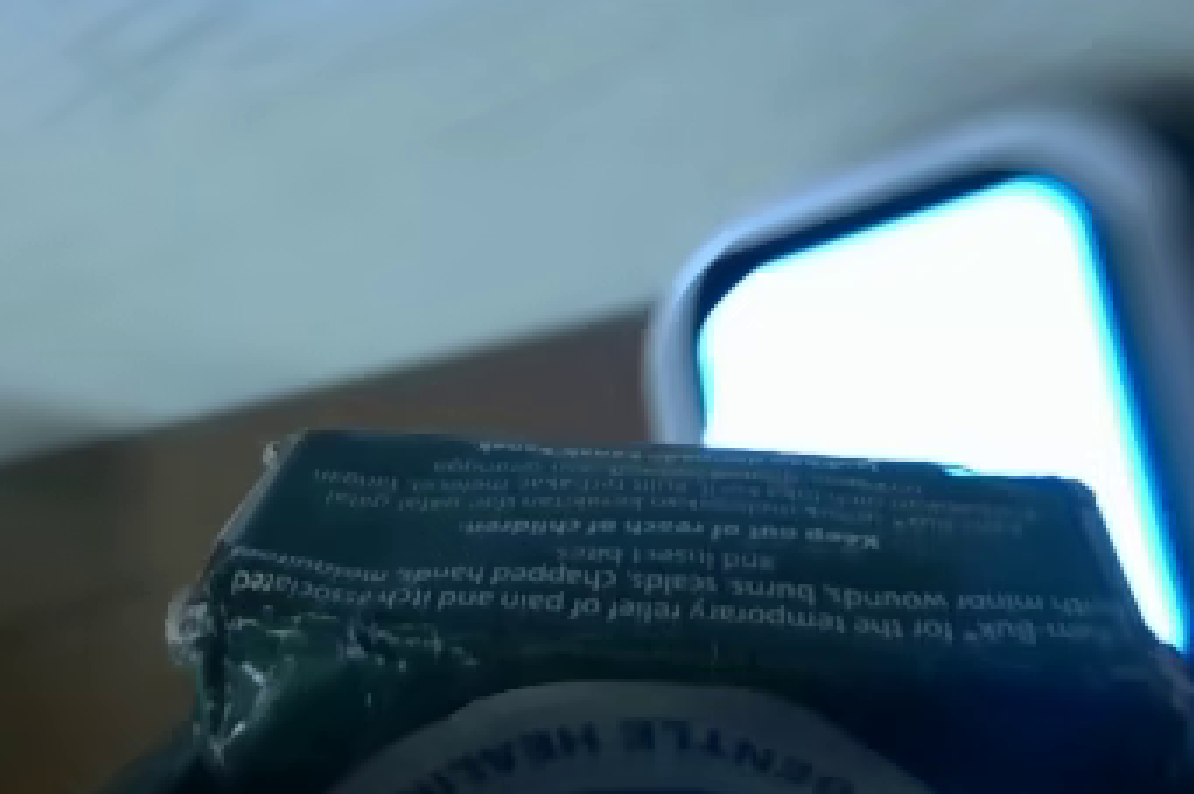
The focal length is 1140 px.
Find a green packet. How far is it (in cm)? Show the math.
Position in the image: (663, 708)
Edges: (197, 703), (1188, 703)
Size in pixels = 1188 − 197 = 991 px
True size ≈ 6.0 cm
Distance from the camera = focal length × true size / size in pixels = 1140 × 6.0 / 991 = 6.9 cm
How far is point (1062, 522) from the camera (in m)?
0.078
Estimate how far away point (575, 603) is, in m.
0.070
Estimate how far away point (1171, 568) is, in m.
0.147
